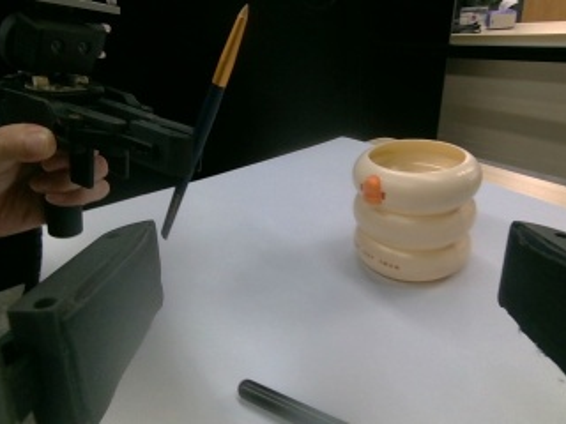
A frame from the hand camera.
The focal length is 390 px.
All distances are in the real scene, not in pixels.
Q1. The point at [349, 272] to the point at [565, 68], how far? Use a full sentence.
A1. Measured in 3D, the distance from the point at [349, 272] to the point at [565, 68] is 136.8 cm.

Q2. How far is the point at [409, 262] from where the picture was taken? Use a full sentence.
A2. The range from the camera to the point at [409, 262] is 30.7 cm.

Q3. Compute the norm of the vector from the point at [554, 170] to the point at [409, 262]. Use a full sentence.
A3. The straight-line distance between the point at [554, 170] and the point at [409, 262] is 140.5 cm.

Q4. Between the point at [108, 267] and the point at [340, 373], what's the distance? Use a full sentence.
A4. A straight line from the point at [108, 267] to the point at [340, 373] would be 21.5 cm long.

Q5. What's the depth to the point at [565, 68]? Use a full sentence.
A5. Along the camera's viewing axis, the point at [565, 68] is 124.0 cm out.

Q6. Depth to the point at [108, 267], please. Use a full sentence.
A6. In camera coordinates, the point at [108, 267] has a depth of 7.1 cm.

